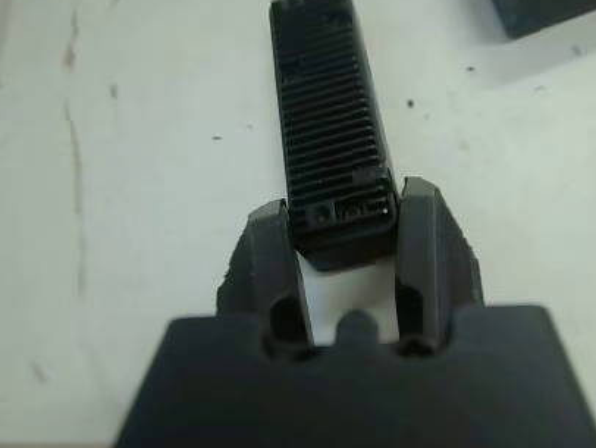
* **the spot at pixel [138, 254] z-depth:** 15 centimeters.
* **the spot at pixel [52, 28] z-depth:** 21 centimeters.
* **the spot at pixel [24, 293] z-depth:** 17 centimeters.
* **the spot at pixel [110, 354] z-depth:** 14 centimeters.
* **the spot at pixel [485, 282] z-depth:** 10 centimeters.
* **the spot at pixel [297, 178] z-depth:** 11 centimeters.
